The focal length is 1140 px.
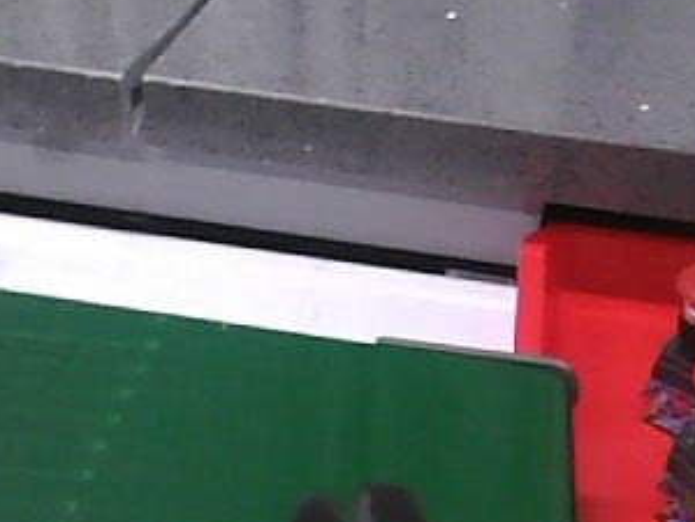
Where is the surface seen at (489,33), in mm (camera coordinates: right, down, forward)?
(86, -137, 691)

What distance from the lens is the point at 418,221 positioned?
624 millimetres

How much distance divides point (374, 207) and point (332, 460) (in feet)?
0.846

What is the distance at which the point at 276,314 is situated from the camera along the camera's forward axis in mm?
586

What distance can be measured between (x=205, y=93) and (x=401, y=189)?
11.5 centimetres

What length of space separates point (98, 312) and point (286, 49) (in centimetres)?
24.6

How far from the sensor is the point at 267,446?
1.277 feet

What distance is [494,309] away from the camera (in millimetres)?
603

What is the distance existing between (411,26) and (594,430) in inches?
11.37

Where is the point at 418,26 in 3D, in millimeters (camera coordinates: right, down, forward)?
(43, -141, 690)

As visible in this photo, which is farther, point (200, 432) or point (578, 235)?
point (578, 235)

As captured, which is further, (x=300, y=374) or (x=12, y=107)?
(x=12, y=107)

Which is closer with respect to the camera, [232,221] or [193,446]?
[193,446]

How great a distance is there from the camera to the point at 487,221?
0.616 m

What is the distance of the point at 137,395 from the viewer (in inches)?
16.04

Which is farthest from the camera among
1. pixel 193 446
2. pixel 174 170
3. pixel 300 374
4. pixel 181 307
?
pixel 174 170

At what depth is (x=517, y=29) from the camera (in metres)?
0.704

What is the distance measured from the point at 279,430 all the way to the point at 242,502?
38 millimetres

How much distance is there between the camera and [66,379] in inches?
16.28

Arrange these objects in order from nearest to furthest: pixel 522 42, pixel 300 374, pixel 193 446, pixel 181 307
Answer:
pixel 193 446 → pixel 300 374 → pixel 181 307 → pixel 522 42

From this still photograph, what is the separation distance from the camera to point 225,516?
14.15 inches

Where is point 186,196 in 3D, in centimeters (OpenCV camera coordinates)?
(-9.0, -3.6, 64.0)

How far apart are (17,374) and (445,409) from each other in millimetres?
156
